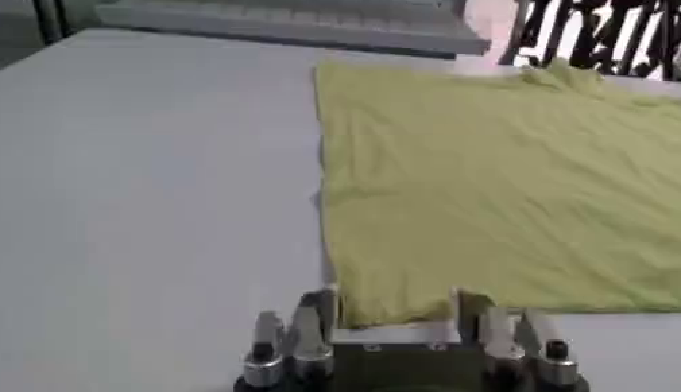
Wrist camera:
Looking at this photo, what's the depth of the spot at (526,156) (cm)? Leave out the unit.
39.1
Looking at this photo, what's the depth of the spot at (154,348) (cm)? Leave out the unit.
19.8
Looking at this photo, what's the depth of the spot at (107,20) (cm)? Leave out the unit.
101.3
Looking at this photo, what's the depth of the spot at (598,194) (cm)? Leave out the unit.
34.2
